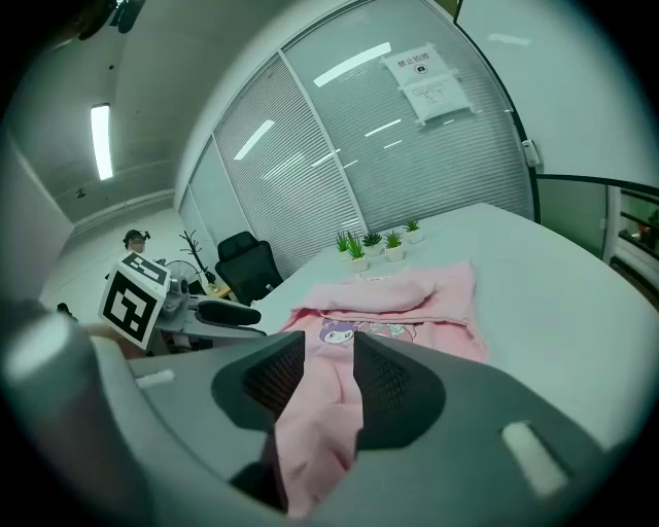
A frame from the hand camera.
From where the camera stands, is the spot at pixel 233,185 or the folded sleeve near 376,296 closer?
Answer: The folded sleeve near 376,296
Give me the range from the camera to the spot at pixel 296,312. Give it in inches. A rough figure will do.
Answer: 15in
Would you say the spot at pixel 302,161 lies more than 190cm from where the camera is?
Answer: No
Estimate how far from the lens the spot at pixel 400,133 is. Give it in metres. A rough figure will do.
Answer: 0.68m
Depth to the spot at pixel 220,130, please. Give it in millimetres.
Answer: 1145mm
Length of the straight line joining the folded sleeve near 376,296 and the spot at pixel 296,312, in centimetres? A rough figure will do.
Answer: 21cm
